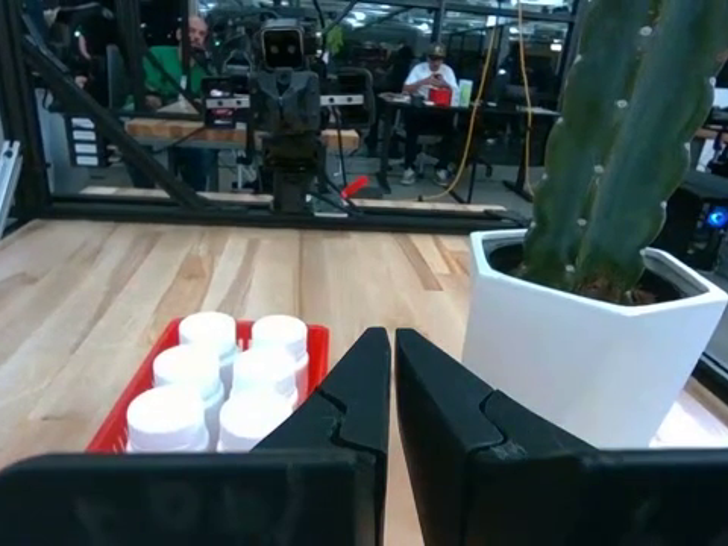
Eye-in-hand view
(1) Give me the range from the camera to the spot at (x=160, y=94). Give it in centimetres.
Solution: 213.1 centimetres
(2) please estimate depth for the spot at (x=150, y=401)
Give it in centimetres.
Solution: 24.4 centimetres
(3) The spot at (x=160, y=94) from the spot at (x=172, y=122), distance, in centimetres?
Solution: 55.4 centimetres
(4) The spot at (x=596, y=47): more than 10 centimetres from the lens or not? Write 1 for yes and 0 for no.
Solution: 1
